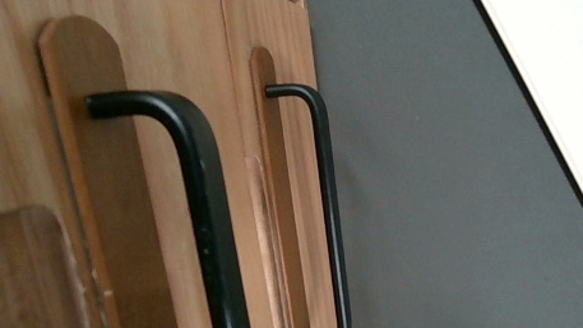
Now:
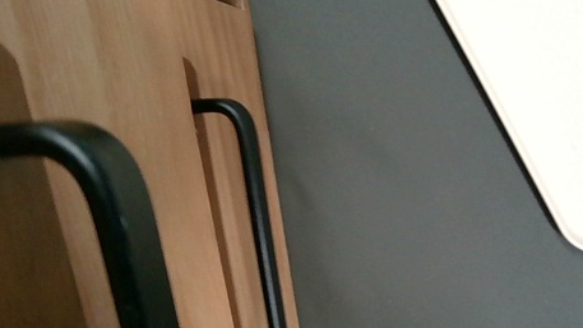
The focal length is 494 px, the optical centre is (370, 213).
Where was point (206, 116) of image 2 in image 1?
[280, 100]
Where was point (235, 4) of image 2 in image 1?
[296, 2]
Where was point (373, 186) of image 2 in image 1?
[417, 171]
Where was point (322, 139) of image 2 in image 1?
[370, 127]
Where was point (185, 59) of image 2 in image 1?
[267, 48]
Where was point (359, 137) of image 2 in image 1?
[405, 125]
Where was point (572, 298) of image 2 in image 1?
out of view
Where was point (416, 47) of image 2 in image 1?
[460, 43]
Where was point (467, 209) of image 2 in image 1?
[505, 193]
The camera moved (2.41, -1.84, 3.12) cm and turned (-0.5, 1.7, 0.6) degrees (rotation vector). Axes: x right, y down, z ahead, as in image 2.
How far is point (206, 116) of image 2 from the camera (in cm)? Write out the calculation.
Match in image 1: (280, 100)
Lens distortion: small
Corrected for the turn = (280, 100) rotated by (0.5, -1.7, -0.6) degrees = (263, 96)
Shift in x = 263 - 206 = 57 px
Pixels from centre = 263 - 370 = -107 px
Depth = (focal length * move right - pixels from centre * move ahead) / shift = (494 * 2.41 - (-107) * 3.12) / 57 = (1190.54 - (-333.84)) / 57 = 1524.38 / 57 = 26.7 cm
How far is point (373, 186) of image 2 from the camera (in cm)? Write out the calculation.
Match in image 1: (417, 171)
Lens distortion: small
Corrected for the turn = (417, 171) rotated by (0.5, -1.7, -0.6) degrees = (402, 166)
Shift in x = 402 - 373 = 29 px
Pixels from centre = 402 - 370 = 32 px
Depth = (focal length * move right - pixels from centre * move ahead) / shift = (494 * 2.41 - 32 * 3.12) / 29 = (1190.54 - 99.84) / 29 = 1090.7 / 29 = 37.6 cm
